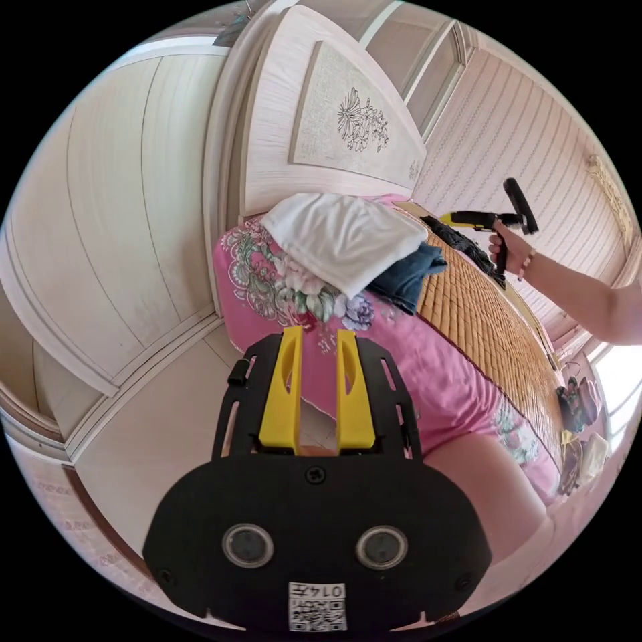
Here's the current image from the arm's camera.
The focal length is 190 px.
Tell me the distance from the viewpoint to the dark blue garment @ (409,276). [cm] 31.5
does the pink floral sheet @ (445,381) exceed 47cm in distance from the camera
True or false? False
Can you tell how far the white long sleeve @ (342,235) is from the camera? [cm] 32.6
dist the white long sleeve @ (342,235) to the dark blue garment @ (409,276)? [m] 0.146
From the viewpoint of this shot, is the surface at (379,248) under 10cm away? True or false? False
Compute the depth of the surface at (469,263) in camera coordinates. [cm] 87.0
